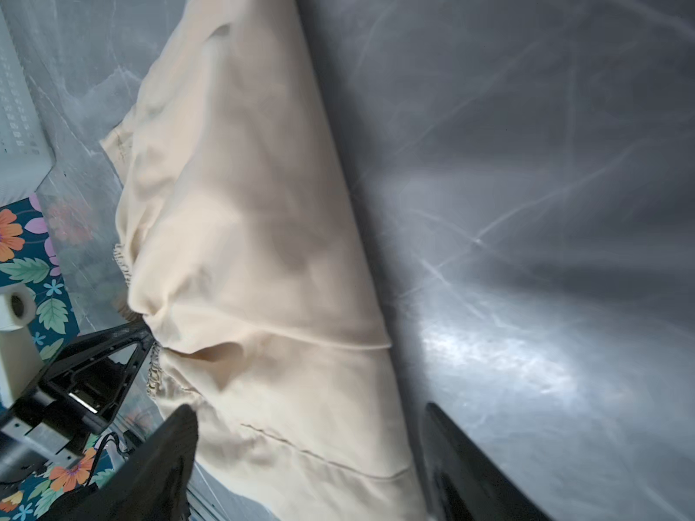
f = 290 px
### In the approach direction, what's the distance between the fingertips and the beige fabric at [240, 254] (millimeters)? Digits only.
56

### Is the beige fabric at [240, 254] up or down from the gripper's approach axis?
up

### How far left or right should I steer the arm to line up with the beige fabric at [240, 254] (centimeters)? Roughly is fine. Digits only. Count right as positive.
-3

